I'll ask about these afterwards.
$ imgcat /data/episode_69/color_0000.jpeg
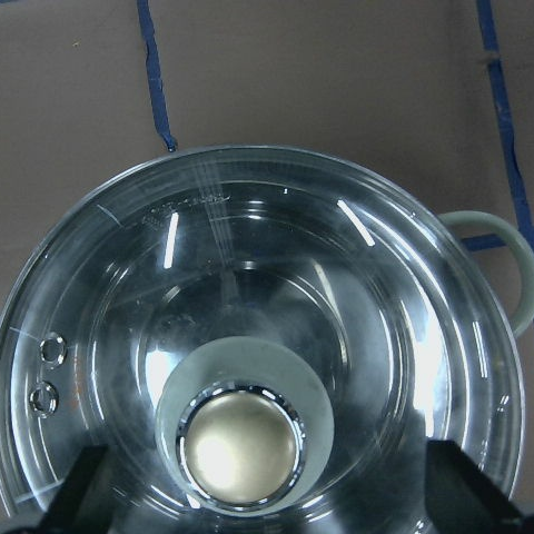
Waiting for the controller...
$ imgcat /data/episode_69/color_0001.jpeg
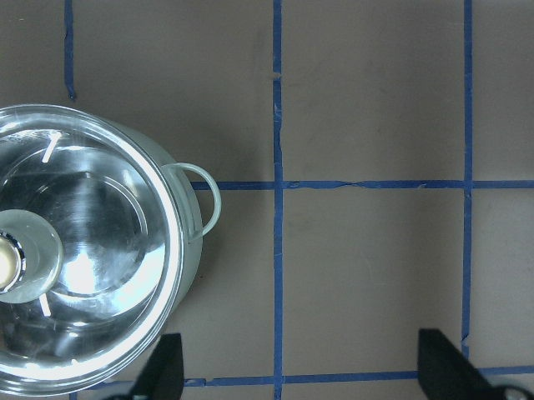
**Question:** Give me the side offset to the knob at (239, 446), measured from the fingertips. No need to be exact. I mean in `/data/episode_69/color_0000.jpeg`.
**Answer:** 7 millimeters left

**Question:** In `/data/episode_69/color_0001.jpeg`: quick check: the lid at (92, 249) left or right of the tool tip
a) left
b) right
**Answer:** a)

